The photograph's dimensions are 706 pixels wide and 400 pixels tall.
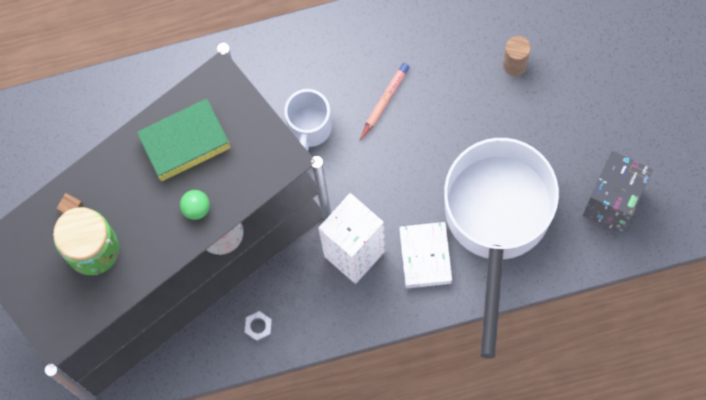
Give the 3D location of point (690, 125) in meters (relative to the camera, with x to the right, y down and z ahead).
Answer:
(0.526, -0.116, 2.914)

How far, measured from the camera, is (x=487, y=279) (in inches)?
108.98

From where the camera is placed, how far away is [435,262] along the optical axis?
2847 mm

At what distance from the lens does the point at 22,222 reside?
255.9 cm

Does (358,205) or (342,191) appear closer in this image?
(358,205)

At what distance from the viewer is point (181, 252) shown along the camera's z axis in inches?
100.14

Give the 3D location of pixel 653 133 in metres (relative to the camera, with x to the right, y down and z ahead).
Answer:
(0.469, -0.103, 2.913)

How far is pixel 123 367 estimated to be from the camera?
2.846 metres

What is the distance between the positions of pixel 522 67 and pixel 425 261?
0.340 metres

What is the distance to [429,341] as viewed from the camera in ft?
12.233

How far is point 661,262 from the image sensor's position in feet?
9.405

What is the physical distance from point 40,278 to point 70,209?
0.337ft

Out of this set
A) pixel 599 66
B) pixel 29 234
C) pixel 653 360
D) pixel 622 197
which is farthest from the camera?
pixel 653 360

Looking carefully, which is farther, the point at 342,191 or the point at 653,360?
the point at 653,360

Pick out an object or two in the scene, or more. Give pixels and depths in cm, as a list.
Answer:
- cube [68, 203]: 253.8 cm

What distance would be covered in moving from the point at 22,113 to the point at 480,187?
2.394 ft

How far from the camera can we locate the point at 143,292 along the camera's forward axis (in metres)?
2.533

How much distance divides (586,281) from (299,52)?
1.893ft
